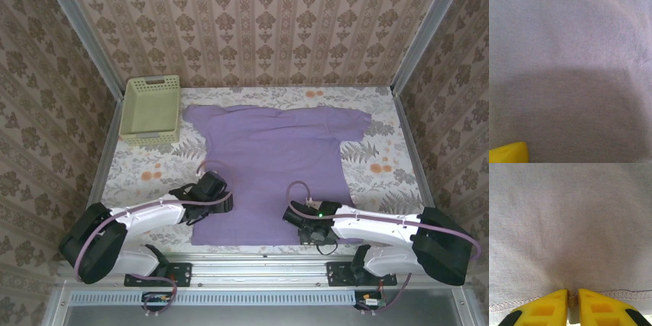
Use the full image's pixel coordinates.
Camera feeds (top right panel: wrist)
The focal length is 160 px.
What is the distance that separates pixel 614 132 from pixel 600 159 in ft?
0.065

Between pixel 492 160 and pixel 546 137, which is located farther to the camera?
pixel 546 137

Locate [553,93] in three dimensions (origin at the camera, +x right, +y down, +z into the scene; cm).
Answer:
(-1.1, 0.7, 10.6)

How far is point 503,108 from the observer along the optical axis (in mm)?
103

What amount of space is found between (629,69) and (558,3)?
0.065 meters

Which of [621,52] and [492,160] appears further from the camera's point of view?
[621,52]

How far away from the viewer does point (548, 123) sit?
0.105 m

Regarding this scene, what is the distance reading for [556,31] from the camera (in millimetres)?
110

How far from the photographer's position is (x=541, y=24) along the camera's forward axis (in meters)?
0.109

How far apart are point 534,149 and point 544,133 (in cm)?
1.1

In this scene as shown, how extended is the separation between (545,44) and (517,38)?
1.8cm

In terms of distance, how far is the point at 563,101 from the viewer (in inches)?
4.18

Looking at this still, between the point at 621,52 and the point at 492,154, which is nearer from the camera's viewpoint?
the point at 492,154

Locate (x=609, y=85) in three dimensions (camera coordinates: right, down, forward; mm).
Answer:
(26, 3, 109)

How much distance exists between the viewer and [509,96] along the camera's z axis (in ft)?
0.342

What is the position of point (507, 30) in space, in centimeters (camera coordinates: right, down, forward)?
(-3.9, -3.2, 10.7)

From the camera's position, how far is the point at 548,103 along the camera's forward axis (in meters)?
0.106

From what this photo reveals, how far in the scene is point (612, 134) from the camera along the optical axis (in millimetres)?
106

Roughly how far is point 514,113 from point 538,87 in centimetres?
2.2

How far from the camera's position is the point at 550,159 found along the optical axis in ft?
0.334
